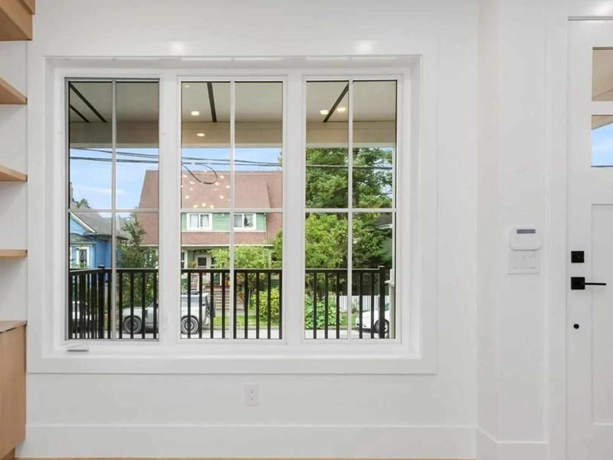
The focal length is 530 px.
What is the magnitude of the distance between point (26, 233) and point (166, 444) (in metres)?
1.44

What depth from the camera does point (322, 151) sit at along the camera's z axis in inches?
129

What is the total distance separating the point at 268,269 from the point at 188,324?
60 cm

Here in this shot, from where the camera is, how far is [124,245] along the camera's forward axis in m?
3.08

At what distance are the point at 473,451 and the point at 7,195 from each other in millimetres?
2992

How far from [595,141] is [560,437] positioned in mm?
1550

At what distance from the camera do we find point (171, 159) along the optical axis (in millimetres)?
3093

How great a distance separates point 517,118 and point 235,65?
1552 millimetres

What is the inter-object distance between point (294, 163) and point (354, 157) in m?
0.37

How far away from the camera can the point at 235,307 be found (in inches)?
126

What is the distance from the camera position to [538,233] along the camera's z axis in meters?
2.98

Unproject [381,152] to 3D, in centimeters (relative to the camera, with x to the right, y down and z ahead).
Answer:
(42, -46, 335)

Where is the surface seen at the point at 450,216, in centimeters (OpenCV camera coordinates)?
(78, -7, 316)

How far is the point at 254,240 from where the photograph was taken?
318cm

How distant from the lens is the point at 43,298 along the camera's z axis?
9.17 ft

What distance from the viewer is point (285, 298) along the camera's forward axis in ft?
10.4

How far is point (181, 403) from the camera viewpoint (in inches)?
114

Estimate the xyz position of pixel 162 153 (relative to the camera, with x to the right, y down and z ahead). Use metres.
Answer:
(-0.87, -0.45, 3.08)
